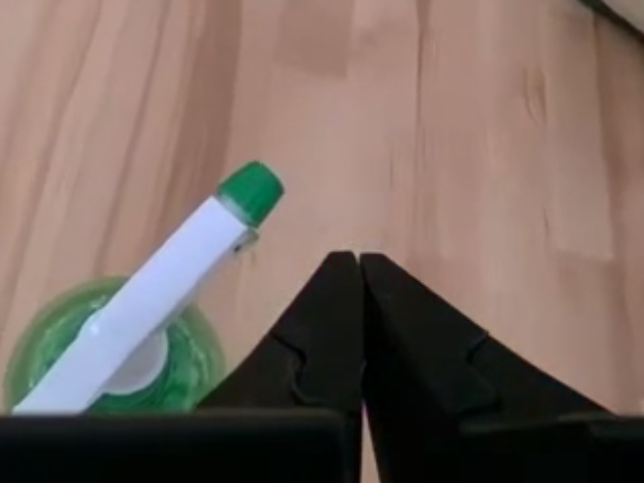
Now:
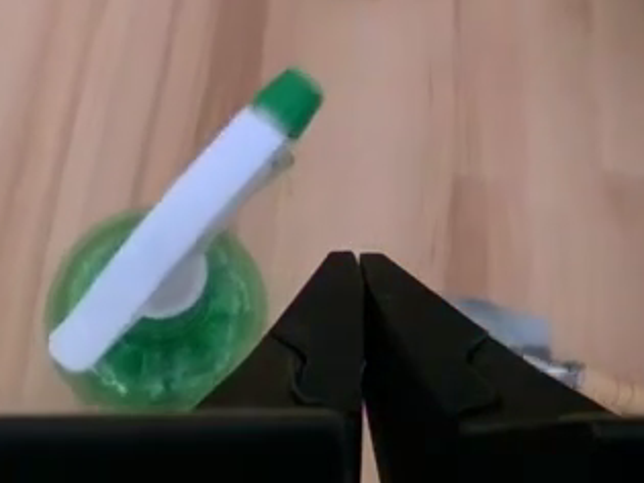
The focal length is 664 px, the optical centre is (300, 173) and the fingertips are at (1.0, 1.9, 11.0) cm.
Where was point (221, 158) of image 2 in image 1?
[188, 243]
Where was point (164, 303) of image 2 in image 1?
[126, 380]
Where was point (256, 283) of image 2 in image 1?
[215, 352]
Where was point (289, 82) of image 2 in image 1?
[253, 174]
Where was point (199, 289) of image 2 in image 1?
[160, 365]
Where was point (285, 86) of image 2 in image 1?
[249, 178]
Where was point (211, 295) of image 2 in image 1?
[171, 368]
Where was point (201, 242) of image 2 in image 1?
[165, 322]
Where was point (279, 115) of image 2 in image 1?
[243, 205]
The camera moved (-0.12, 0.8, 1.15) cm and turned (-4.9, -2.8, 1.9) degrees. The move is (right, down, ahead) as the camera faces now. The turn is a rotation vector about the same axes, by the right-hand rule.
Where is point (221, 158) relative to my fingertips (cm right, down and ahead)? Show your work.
Match in image 1: (188, 243)
Lens distortion: small
Corrected for the turn = (188, 243) rotated by (4.9, 2.8, -1.9) degrees = (223, 189)
Disparity in y = 189 - 158 = 31 px
Pixels from centre = 189 - 173 = 16 px
Depth = (focal length * move down - pixels from centre * move ahead) / disparity = (664 * 0.8 - 16 * 1.15) / 31 = (531.2 - 18.4) / 31 = 512.8 / 31 = 16.5 cm
Right of the camera = (x - centre x) * depth / focal length = (221 - 300) * 16.5 / 664 = -2.0 cm
Down from the camera = (y - centre y) * depth / focal length = (158 - 173) * 16.5 / 664 = -0.4 cm
From the fingertips = (right, down, depth) - fingertips = (-2.0, -0.4, 16.5) - (1.0, 1.9, 11.0) = (-3.0, -2.3, 5.5) cm
If I closed now, would that point be between the fingertips? no
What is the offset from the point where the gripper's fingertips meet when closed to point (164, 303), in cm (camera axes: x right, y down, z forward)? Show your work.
Match in image 1: (126, 380)
Lens distortion: small
Corrected for the turn = (126, 380) rotated by (4.9, 2.8, -1.9) degrees = (170, 322)
Disparity in y = 322 - 303 = 19 px
Pixels from centre = 322 - 173 = 149 px
Depth = (focal length * move down - pixels from centre * move ahead) / disparity = (664 * 0.8 - 149 * 1.15) / 19 = (531.2 - 171.35) / 19 = 359.85 / 19 = 18.9 cm
Right of the camera = (x - centre x) * depth / focal length = (164 - 300) * 18.9 / 664 = -3.9 cm
Down from the camera = (y - centre y) * depth / focal length = (303 - 173) * 18.9 / 664 = 3.7 cm
From the fingertips = (right, down, depth) - fingertips = (-3.9, 3.7, 18.9) - (1.0, 1.9, 11.0) = (-4.9, 1.8, 7.9) cm
If I closed now, would that point be between the fingertips? no
